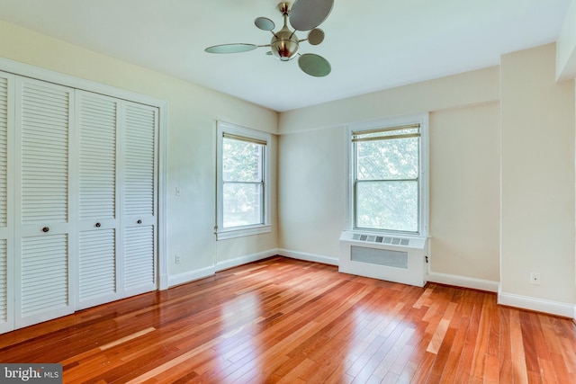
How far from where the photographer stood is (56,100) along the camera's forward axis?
2623 millimetres

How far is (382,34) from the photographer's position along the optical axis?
2.49 m

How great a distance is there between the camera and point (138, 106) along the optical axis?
10.5 ft

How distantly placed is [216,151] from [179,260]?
5.12 feet

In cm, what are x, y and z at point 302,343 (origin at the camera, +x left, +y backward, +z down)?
(-12, -220, 118)

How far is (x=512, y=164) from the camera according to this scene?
2816mm

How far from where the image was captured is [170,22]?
2.32m

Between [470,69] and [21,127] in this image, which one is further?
[470,69]

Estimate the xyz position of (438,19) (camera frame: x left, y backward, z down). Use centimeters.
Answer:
(-122, -227, -139)

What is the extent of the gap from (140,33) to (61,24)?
61 centimetres

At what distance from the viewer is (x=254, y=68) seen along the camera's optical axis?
3.22 m

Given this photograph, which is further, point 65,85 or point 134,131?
point 134,131

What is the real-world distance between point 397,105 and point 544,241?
2208mm

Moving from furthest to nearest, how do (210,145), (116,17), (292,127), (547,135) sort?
(292,127), (210,145), (547,135), (116,17)

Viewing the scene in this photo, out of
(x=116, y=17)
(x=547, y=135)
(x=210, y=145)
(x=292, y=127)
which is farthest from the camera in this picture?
(x=292, y=127)

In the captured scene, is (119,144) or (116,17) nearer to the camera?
(116,17)

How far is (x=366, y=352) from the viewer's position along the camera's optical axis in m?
2.08

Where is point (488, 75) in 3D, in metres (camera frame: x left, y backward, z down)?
(-2.26, -3.17, -1.31)

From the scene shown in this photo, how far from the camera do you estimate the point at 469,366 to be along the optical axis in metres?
1.89

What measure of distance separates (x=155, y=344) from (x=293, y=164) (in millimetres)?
3433

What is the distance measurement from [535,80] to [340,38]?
1.95 metres

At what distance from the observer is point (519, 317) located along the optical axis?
8.55ft

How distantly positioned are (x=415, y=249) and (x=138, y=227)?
3.34 meters
